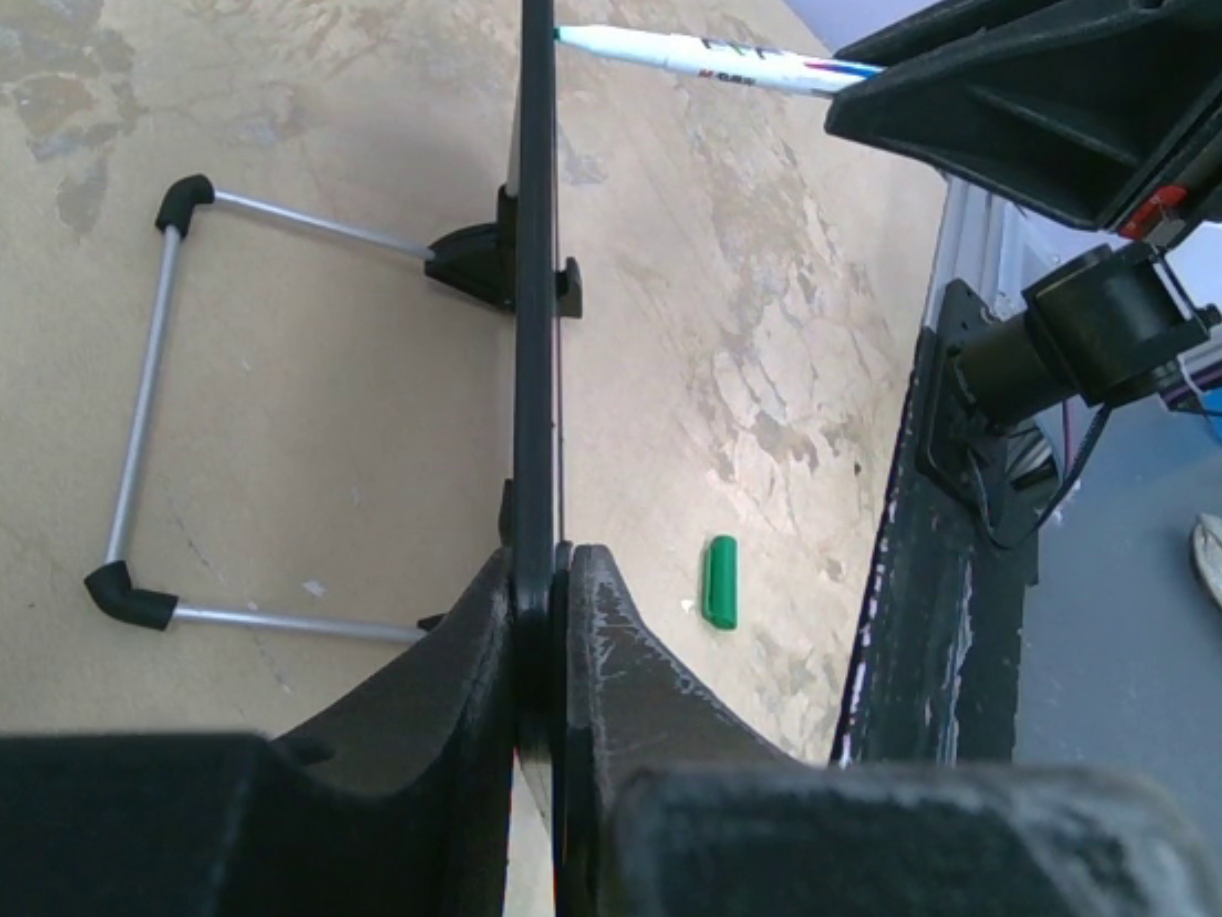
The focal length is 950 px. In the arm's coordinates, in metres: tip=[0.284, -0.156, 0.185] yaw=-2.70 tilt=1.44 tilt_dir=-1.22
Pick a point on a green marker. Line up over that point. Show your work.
Green marker: pixel (720, 559)
Spot straight below the gripper: (226, 771)
Error right in the picture ~ 0.193 m
Error up in the picture ~ 0.115 m
Picture right, in the arm's axes = (cos(yaw), sin(yaw)) = (cos(-2.70), sin(-2.70)) = (-0.904, -0.427)
Picture up, in the arm's axes = (-sin(yaw), cos(yaw)) = (0.427, -0.904)
Move = error right * picture right + error up * picture up = 0.193 * (-0.904, -0.427) + 0.115 * (0.427, -0.904) = (-0.125, -0.186) m
New position = tip + move = (0.284, -0.156) + (-0.125, -0.186) = (0.159, -0.342) m
Length of the move = sqrt((-0.125)**2 + (-0.186)**2) = 0.224 m
Already lined up (within 0.02 m)? 0.224 >= 0.02, so no
